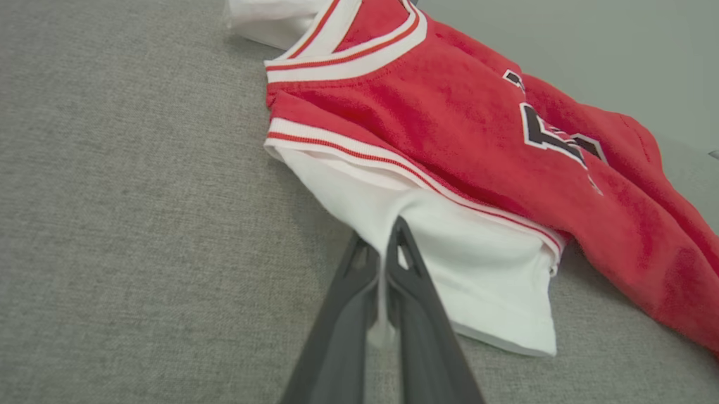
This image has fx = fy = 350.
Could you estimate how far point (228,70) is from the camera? Roughly 20.6 centimetres.
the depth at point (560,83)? About 67.5 centimetres.
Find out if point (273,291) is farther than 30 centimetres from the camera No
